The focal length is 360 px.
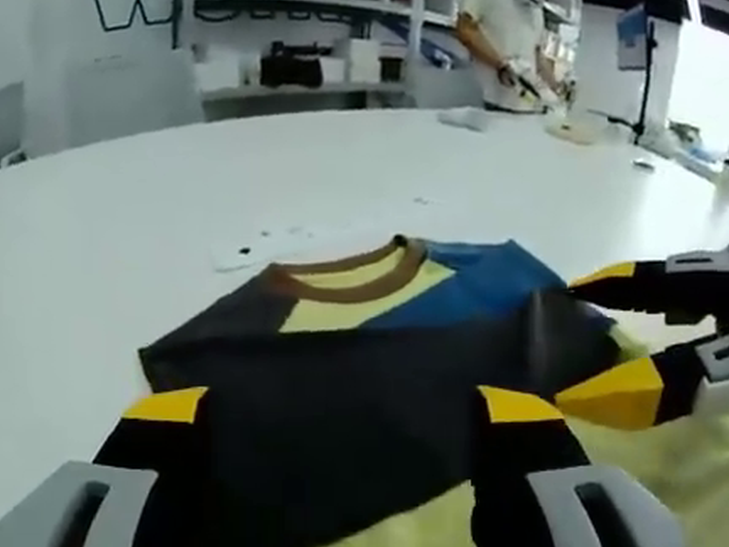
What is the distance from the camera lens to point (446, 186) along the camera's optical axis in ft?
1.60

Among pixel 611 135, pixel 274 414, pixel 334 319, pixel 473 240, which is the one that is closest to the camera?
pixel 274 414

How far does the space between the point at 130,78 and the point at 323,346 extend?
108.7 centimetres

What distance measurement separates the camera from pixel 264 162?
0.51m

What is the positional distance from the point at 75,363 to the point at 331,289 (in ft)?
0.65

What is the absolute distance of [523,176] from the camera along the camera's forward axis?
1.890ft

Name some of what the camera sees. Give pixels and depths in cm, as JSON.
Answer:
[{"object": "garment", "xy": [372, 372], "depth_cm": 20.7}, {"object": "brown collar", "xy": [341, 274], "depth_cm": 29.1}, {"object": "white table", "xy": [51, 254], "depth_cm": 26.5}]

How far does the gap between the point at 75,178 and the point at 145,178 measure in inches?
6.10

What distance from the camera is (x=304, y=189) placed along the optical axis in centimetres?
43.3

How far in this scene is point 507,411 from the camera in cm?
9.4

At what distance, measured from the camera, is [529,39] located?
114.4 cm

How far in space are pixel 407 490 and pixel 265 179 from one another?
0.41 meters

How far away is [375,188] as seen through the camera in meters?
0.46

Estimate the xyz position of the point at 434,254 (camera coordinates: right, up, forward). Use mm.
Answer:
(63, 17, 318)

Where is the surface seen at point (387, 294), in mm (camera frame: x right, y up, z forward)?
(17, -16, 273)

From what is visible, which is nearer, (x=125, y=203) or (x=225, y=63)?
(x=125, y=203)

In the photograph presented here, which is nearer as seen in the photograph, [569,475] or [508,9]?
[569,475]

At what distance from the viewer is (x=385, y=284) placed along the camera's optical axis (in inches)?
11.11
